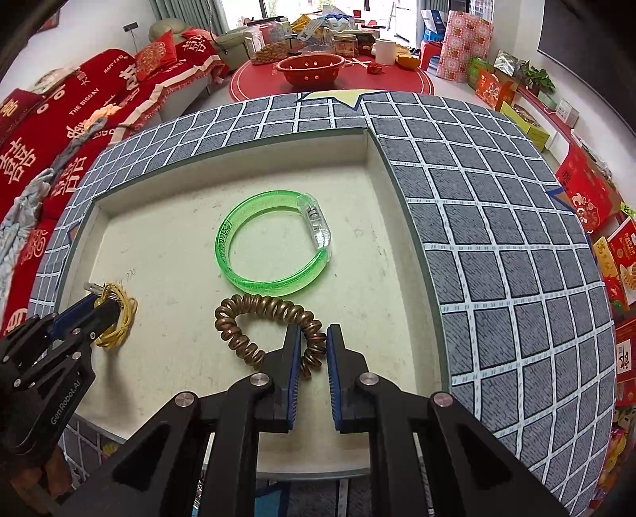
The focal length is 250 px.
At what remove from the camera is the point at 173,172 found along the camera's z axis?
177 millimetres

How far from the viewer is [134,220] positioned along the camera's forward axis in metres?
0.194

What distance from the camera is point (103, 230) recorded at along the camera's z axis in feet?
0.644

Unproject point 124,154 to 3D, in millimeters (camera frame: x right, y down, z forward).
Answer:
(-309, -193, 281)

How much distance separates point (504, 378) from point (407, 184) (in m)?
0.160

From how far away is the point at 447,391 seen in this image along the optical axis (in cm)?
8.5

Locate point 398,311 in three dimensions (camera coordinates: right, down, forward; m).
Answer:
(0.050, 0.023, 0.134)

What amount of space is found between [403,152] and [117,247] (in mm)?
286

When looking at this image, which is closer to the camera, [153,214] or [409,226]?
[409,226]

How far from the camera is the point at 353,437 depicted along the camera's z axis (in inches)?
4.17

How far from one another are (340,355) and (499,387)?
11.3 cm

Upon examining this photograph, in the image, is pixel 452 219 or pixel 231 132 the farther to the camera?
pixel 231 132

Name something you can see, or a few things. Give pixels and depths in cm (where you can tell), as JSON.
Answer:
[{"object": "brown spiral hair tie", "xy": [254, 314]}, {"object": "grey checked cloth", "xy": [497, 247], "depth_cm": 14.5}, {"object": "green bangle", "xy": [274, 249]}]

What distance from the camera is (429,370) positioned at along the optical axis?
10.3cm

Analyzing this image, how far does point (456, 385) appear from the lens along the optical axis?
110 mm

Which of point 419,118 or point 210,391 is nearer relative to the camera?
point 210,391

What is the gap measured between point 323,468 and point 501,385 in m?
0.116

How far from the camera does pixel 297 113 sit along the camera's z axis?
0.243 meters
